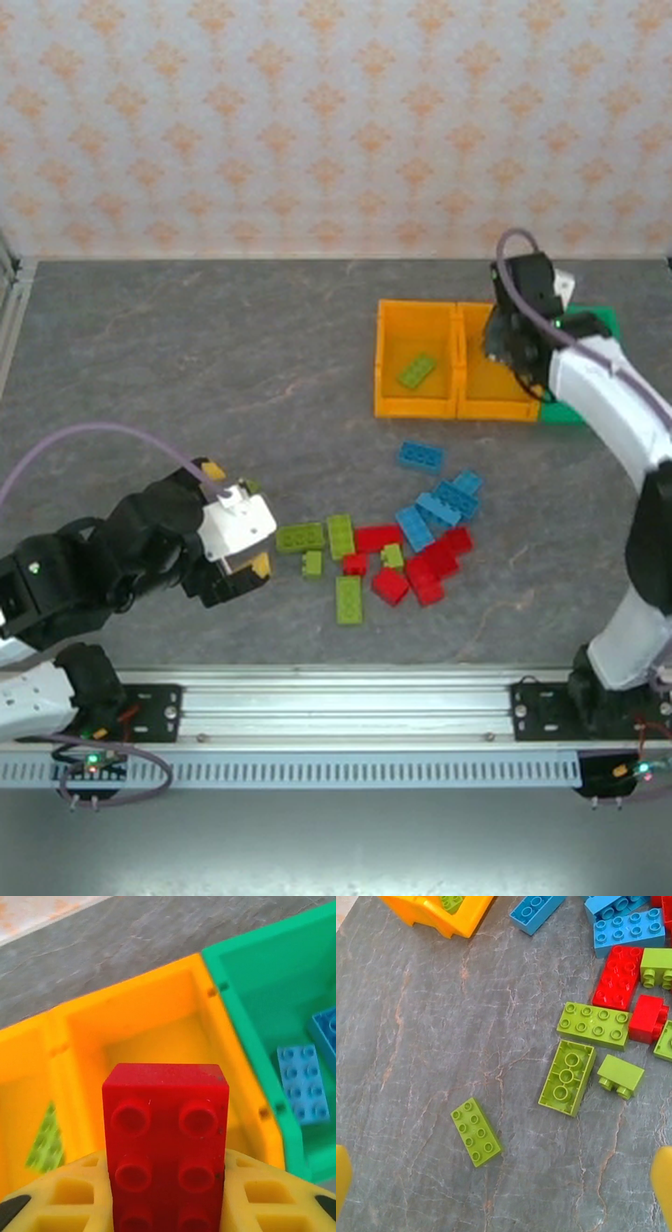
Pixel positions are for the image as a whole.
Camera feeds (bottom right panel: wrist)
* **remaining stroke from the gripper tips to the lone green lego @ [475, 1132]:** 0.168 m
* **the lone green lego @ [475, 1132] left-right relation to gripper:** Left
